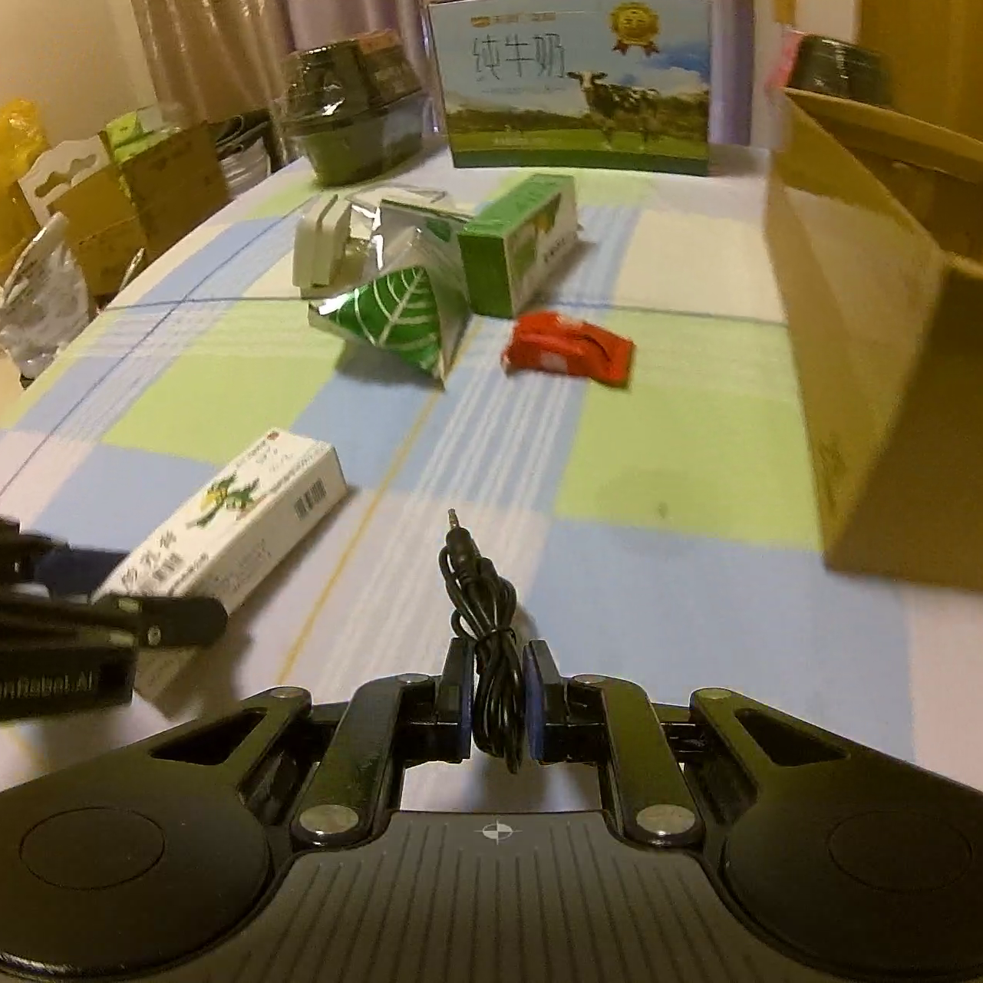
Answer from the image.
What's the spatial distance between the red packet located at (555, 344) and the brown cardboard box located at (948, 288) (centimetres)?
Approximately 20.0 centimetres.
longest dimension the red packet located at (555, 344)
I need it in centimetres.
Approximately 6.3 centimetres.
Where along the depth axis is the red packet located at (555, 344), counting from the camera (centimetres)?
Approximately 28.2 centimetres.
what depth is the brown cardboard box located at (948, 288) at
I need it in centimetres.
Approximately 10.3 centimetres.
